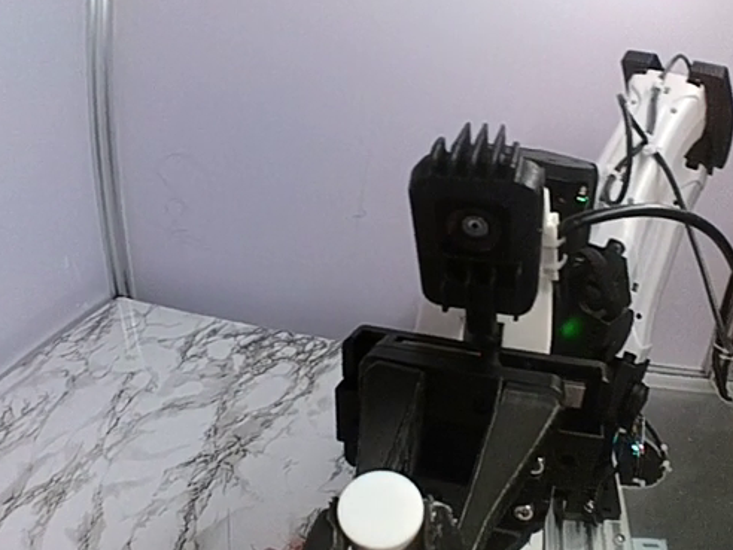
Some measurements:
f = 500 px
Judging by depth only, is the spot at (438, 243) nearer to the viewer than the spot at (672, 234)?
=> yep
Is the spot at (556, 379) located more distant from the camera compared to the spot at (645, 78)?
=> nope
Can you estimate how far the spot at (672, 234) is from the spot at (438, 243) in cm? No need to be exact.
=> Somewhere around 35 cm.
